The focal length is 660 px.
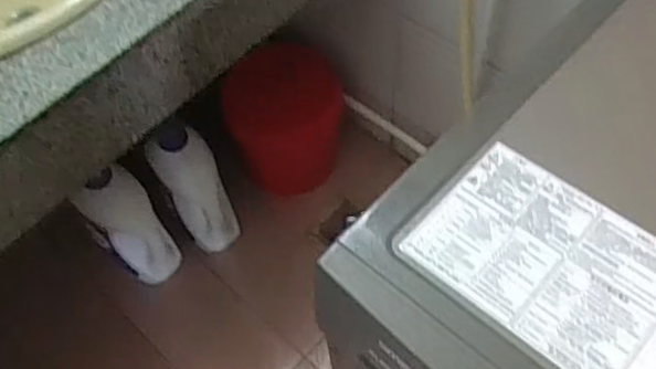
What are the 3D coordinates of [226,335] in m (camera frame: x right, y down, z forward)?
(-0.224, 0.334, 1.463)

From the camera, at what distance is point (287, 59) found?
1443 mm

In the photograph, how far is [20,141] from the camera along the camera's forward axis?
767 mm

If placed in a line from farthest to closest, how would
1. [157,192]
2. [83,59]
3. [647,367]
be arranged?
[157,192]
[83,59]
[647,367]

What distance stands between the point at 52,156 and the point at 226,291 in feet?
2.48

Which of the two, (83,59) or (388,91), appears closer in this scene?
(83,59)

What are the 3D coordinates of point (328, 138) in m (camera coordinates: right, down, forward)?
(0.001, -0.107, 1.545)

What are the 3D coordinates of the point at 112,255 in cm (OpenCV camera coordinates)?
(-46.0, 15.2, 140.9)

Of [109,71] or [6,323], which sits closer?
[109,71]

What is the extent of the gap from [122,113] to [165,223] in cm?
58.6

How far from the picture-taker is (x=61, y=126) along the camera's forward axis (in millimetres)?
806

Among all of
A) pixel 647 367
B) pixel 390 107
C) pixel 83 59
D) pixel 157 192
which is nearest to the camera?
pixel 647 367

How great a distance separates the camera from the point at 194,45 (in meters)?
0.91

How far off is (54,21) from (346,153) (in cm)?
84.3

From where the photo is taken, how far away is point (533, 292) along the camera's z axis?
0.55 metres

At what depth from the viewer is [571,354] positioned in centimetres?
51.6

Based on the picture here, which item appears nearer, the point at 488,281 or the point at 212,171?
the point at 488,281

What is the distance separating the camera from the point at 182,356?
57.28 inches

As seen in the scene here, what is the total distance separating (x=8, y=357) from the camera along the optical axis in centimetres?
143.6

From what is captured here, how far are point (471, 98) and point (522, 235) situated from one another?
47.3 cm

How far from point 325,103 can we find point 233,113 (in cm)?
22.1

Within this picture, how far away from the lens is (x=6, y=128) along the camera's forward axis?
731 millimetres

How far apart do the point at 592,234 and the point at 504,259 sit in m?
0.08
